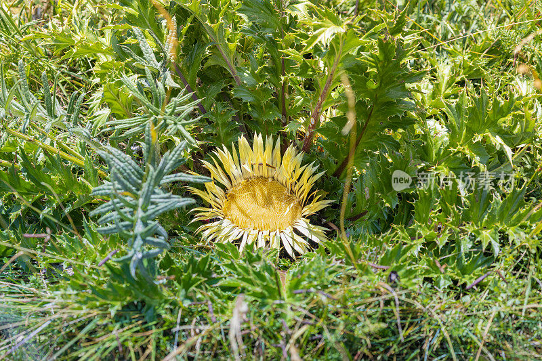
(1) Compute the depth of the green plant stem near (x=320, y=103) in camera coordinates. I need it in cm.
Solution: 41.4
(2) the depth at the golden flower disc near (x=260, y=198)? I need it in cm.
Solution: 44.1
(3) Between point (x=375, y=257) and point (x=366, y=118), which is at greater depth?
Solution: point (x=366, y=118)
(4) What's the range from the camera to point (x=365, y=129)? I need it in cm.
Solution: 41.5
